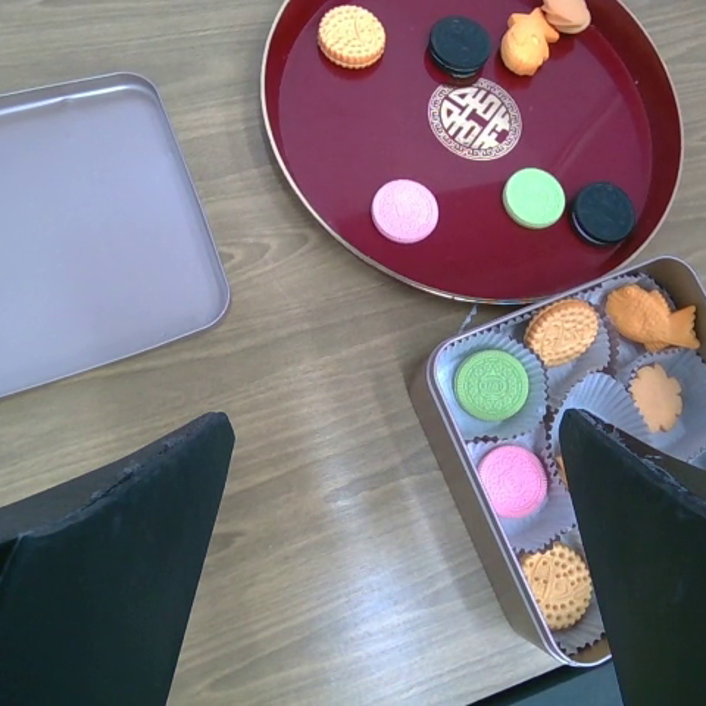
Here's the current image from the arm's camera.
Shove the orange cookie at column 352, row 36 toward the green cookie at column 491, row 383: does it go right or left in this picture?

Right.

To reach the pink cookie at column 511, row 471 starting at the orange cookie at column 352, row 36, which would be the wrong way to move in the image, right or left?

Left.

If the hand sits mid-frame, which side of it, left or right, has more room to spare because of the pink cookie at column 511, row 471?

Left.

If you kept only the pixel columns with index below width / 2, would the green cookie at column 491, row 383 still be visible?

No.

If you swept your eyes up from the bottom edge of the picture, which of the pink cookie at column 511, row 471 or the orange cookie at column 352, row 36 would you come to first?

The pink cookie.

